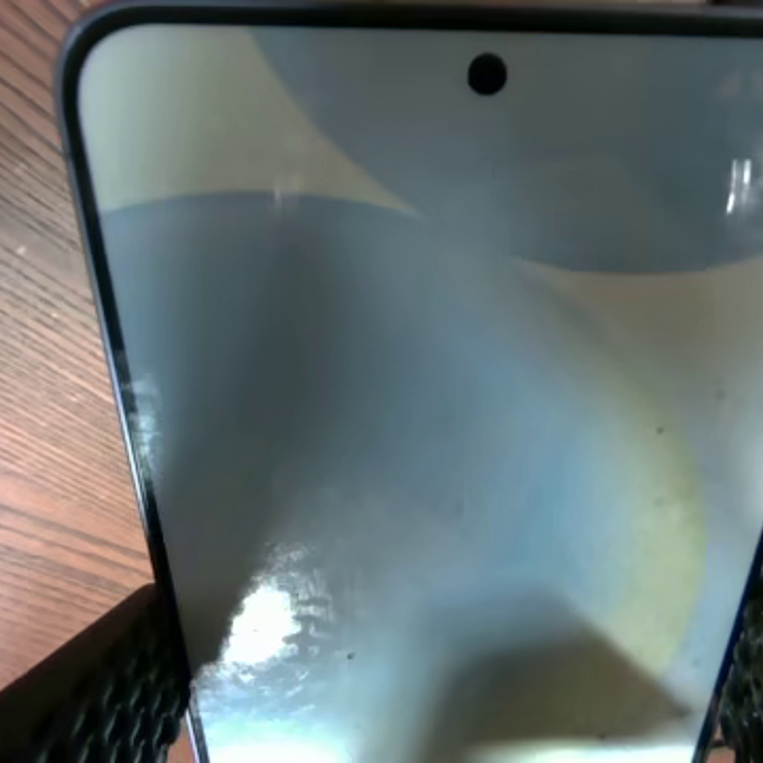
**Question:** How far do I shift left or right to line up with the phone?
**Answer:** 0.5 cm to the right to line up with the phone.

